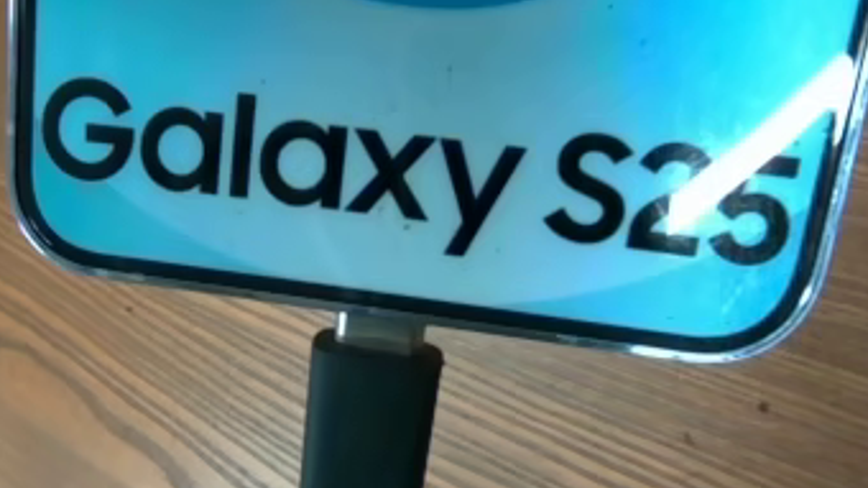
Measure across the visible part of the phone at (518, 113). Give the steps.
Physical span ≈ 7.0 cm
Edges: (14, 113), (864, 113)
Span in the image = 864 - 14 = 850 px
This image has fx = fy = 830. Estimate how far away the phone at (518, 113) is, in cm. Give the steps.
Distance = focal length · physical span / span in the image = 830 · 7.0 / 850 = 6.8 cm
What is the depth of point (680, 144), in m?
0.066
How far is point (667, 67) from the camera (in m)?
0.064
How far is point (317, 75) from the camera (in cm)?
6.8
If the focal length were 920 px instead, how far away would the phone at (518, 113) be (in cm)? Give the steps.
Distance = focal length · physical span / span in the image = 920 · 7.0 / 850 = 7.6 cm
